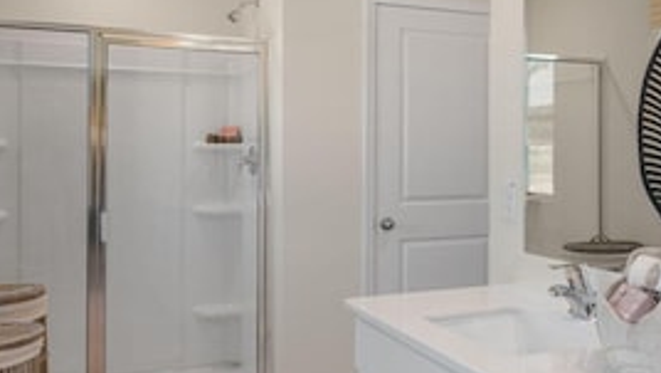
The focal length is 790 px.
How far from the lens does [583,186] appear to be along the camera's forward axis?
2089mm

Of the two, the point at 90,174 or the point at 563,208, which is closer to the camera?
the point at 563,208

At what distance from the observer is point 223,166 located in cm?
415

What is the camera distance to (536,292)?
7.29ft

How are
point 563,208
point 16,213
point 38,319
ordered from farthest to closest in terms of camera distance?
point 16,213
point 38,319
point 563,208

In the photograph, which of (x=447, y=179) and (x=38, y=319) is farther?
(x=447, y=179)

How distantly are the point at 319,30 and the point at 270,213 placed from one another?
933 mm

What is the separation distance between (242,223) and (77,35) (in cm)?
114

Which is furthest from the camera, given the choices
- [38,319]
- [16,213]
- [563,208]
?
[16,213]

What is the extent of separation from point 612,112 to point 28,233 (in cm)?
292

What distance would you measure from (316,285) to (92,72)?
1.42 m

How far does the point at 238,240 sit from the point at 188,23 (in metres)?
1.39

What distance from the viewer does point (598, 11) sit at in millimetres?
2008

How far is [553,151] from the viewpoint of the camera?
2.20m

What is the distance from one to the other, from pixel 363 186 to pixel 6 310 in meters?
1.63

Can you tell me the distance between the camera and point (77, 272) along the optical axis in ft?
13.1

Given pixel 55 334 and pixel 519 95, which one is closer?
pixel 519 95

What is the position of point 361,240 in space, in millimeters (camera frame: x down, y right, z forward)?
(274, 166, 3998)

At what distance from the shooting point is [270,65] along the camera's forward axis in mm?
4101

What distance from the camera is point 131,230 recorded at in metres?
4.05

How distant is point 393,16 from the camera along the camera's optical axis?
13.1 ft

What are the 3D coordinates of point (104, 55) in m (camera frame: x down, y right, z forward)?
(-0.59, -1.01, 3.91)

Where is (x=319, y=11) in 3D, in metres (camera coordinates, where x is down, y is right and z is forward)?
(-0.85, -0.04, 3.95)
